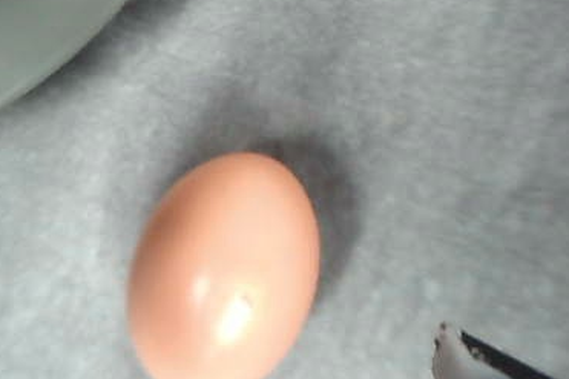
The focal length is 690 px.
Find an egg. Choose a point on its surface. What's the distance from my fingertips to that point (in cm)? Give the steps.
Where the fingertips would meet: pixel (197, 341), depth ≈ 13.4 cm
Egg: pixel (224, 270), depth ≈ 14.9 cm
Forward = object depth − fingertip depth = 14.9 − 13.4 = 1.5 cm
Right of the fingertips ≈ 0.6 cm
Down from the fingertips ≈ -1.2 cm
Total distance = √(forward² + right² + down²) = √(1.5² + 0.6² + (-1.2)²) = 2.0 cm
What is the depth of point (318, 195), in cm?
18.3
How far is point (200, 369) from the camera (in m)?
0.15
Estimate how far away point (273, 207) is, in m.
0.15
